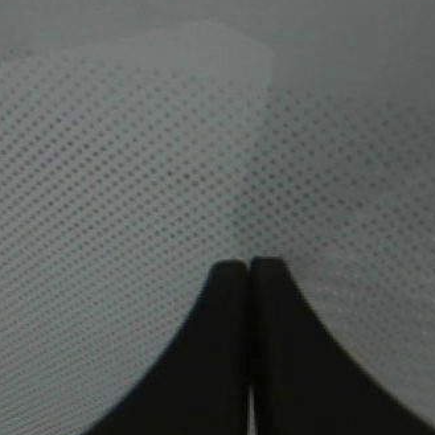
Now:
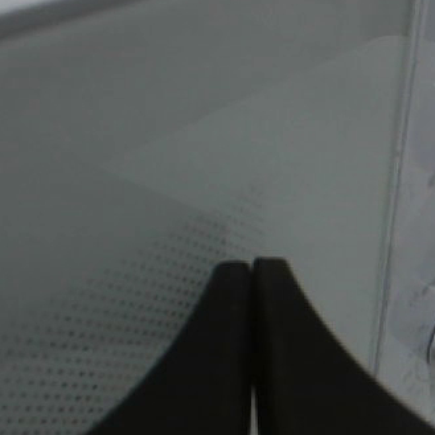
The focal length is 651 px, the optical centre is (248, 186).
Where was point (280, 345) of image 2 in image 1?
on the gripper
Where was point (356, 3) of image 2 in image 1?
out of view
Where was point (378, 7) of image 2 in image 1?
out of view
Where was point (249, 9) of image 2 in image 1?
out of view
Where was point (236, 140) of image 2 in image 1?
out of view
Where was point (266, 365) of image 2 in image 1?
on the gripper
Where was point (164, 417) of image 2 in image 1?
on the gripper
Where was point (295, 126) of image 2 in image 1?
out of view
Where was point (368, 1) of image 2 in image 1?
out of view
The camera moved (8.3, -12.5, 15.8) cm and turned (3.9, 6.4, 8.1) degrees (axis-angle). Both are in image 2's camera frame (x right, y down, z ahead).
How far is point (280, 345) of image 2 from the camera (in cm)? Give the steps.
Match in image 1: it moves with the camera, so can't triangulate
Depth ≈ 8.8 cm
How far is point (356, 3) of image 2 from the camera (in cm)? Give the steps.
Match in image 1: out of view, so can't triangulate
Depth ≈ 12.6 cm
